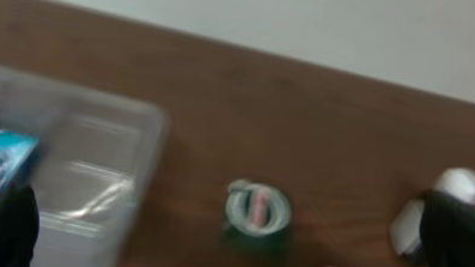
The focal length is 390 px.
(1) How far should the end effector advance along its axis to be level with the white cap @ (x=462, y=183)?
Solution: 20.6cm.
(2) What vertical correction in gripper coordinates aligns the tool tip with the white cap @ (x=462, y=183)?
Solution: Down: 16.2cm.
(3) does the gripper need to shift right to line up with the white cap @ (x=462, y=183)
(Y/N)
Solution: Y.
